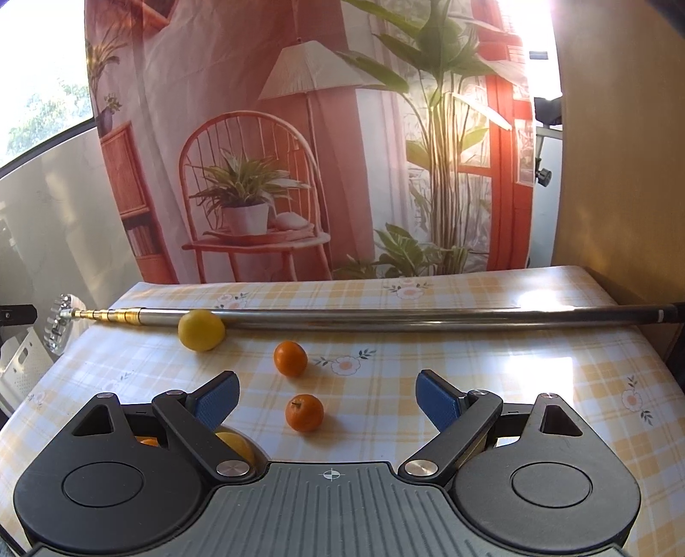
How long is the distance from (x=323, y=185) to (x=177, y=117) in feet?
1.48

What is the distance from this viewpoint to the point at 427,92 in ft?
1.77

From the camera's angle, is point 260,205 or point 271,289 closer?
point 271,289

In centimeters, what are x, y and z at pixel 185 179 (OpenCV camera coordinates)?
(-39.9, -33.7, 78.8)

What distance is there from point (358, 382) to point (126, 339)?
15.01 inches

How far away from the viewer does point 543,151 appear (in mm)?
674

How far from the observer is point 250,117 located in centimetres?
65.6

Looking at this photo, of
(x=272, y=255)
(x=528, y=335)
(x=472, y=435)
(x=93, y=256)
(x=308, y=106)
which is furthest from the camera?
(x=93, y=256)

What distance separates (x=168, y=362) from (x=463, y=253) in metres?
0.65

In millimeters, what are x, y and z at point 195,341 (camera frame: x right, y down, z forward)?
(-167, 52, 378)

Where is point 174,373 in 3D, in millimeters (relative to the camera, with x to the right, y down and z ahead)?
(-196, 93, 369)

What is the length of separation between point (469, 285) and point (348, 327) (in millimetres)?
204

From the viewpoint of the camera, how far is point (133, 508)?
1.58 inches

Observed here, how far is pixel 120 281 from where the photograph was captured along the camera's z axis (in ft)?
3.92

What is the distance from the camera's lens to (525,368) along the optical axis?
28.7 centimetres

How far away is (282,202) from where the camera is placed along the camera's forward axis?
2.519ft

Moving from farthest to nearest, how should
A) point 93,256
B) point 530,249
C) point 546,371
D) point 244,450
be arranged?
point 93,256 > point 530,249 > point 546,371 > point 244,450

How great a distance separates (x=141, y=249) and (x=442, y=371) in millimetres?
1031

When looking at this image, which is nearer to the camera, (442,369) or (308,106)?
(442,369)

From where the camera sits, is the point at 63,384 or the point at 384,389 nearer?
the point at 384,389

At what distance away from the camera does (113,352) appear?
42.3 cm

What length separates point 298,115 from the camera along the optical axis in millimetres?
634

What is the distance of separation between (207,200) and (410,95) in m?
0.58
